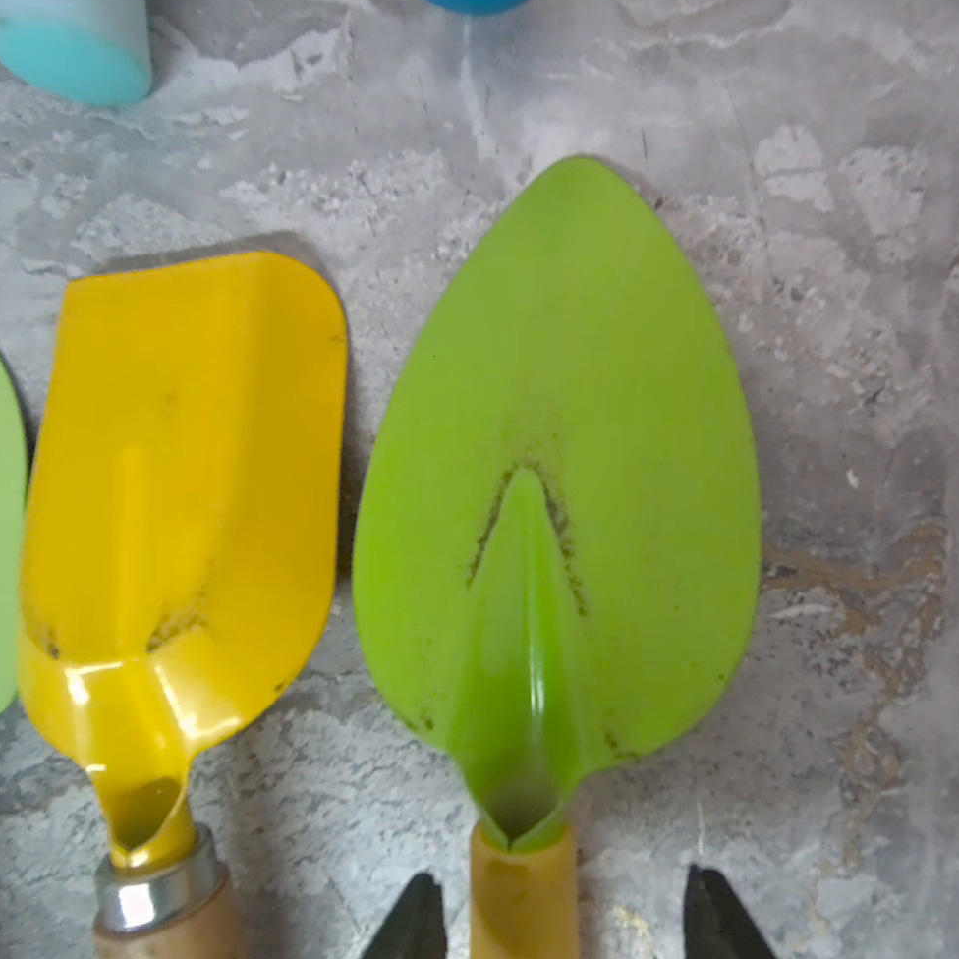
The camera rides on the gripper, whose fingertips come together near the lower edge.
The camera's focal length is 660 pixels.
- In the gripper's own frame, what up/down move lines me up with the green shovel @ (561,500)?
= 45 mm up
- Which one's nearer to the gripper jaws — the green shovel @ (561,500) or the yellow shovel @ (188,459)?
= green shovel
